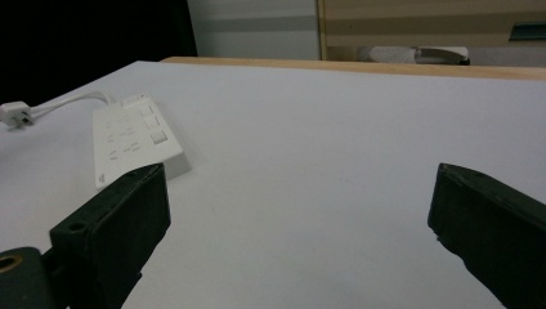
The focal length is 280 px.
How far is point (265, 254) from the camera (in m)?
0.195
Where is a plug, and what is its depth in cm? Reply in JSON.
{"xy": [16, 116], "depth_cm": 45.5}
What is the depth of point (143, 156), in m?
0.281
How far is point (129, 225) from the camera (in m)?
0.070
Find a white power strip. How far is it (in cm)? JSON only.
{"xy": [135, 142], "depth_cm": 30.9}
